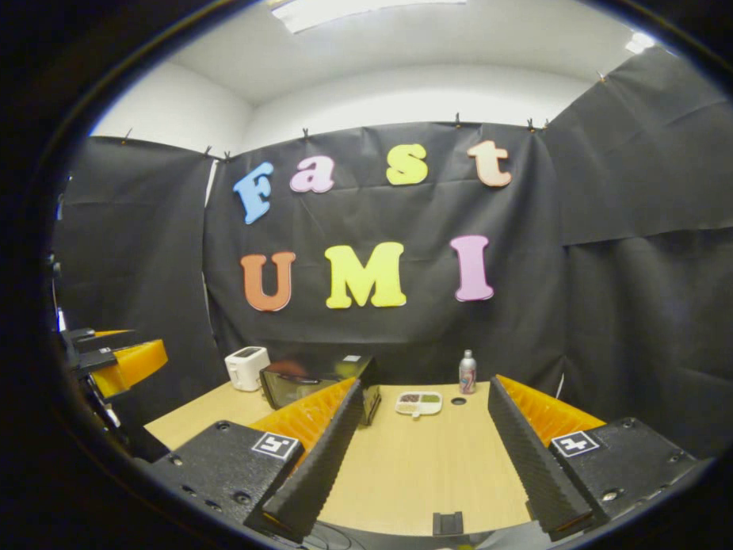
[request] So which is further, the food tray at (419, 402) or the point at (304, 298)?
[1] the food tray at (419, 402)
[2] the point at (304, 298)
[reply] 2
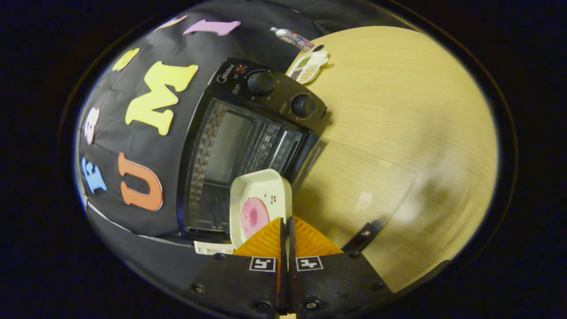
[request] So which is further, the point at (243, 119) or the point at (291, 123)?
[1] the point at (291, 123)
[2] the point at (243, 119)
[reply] 2
